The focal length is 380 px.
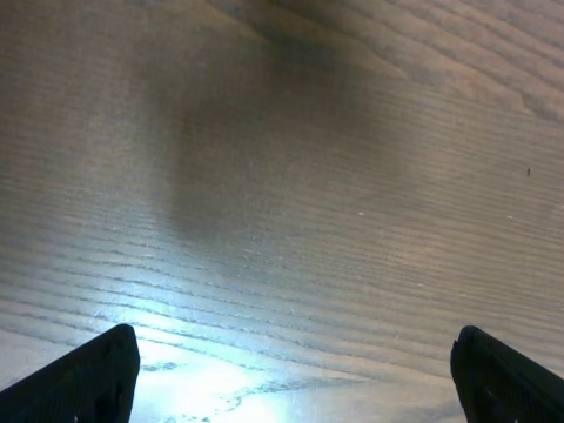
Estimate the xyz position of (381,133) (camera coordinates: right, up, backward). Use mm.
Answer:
(58, 46, -222)

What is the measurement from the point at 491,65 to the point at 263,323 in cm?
21.0

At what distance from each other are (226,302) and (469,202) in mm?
159

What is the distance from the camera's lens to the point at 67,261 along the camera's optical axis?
7.70 inches

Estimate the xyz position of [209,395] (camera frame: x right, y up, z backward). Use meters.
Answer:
(-0.040, -0.101, -0.210)

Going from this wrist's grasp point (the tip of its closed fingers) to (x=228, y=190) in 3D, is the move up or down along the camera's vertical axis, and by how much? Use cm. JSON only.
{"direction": "up", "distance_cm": 4.5}

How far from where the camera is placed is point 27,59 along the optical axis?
18.9 centimetres

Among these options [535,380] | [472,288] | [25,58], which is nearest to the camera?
[535,380]

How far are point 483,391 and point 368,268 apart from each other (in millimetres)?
145

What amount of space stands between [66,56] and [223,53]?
78 mm

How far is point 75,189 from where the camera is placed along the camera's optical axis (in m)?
0.195

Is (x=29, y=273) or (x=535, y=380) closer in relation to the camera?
(x=535, y=380)

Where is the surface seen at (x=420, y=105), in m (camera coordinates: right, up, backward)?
(0.083, 0.064, -0.226)

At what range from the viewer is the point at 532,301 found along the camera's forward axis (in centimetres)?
24.4

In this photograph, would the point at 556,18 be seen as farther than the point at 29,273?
Yes

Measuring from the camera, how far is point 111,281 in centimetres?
20.0

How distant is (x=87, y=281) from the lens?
19.8cm

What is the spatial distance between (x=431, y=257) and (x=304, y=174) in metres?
0.094

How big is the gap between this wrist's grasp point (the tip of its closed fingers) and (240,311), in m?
0.121

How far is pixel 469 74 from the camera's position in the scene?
0.757 ft

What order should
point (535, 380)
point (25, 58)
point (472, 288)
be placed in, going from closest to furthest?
point (535, 380) → point (25, 58) → point (472, 288)

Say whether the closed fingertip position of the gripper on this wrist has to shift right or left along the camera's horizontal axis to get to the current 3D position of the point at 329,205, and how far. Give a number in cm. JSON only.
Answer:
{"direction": "right", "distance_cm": 2.6}

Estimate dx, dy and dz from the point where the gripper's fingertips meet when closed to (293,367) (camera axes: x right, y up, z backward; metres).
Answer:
(0.005, -0.055, -0.123)

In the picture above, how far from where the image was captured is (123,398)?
3.72 inches

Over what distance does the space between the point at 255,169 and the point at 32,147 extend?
111mm

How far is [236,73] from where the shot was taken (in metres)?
0.207
